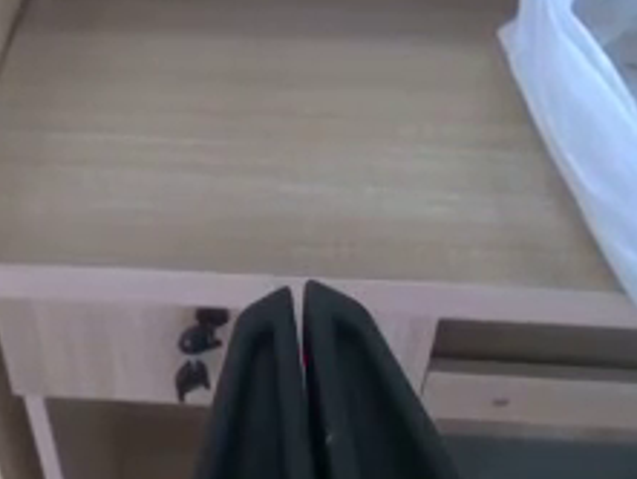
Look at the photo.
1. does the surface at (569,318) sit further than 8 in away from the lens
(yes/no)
Yes
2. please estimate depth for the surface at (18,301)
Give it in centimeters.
Looks like 51.0 cm.
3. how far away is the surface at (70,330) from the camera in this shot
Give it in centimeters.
The depth is 52.4 cm.
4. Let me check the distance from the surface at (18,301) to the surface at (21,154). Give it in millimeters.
Estimated: 91 mm.
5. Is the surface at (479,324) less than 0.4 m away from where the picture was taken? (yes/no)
No
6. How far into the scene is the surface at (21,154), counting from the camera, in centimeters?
Its depth is about 54.5 cm.
